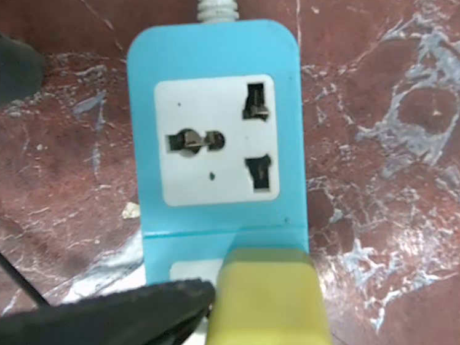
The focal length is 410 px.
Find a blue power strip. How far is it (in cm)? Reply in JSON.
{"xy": [196, 233], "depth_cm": 12.1}
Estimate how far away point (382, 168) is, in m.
0.15
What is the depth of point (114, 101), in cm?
14.9
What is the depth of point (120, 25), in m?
0.15
